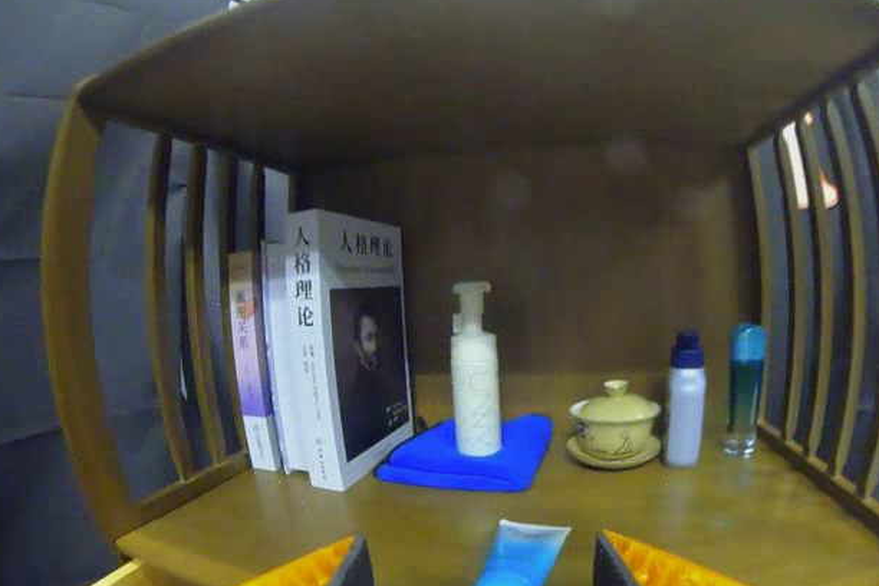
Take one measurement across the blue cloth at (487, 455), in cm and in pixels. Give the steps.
Physical size ≈ 15.6 cm
Edge pixels: (382, 463), (545, 451)
Size in the image = sqrt((545 - 382)^2 + (463 - 451)^2) = 163 px
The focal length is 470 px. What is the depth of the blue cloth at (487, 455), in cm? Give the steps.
Distance = focal length * physical size / size in the image = 470 * 15.6 / 163 = 45.0 cm
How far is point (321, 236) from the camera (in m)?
0.37
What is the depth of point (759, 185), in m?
0.43
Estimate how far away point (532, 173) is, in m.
0.51
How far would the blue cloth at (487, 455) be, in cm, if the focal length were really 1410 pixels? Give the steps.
Distance = focal length * physical size / size in the image = 1410 * 15.6 / 163 = 134.9 cm
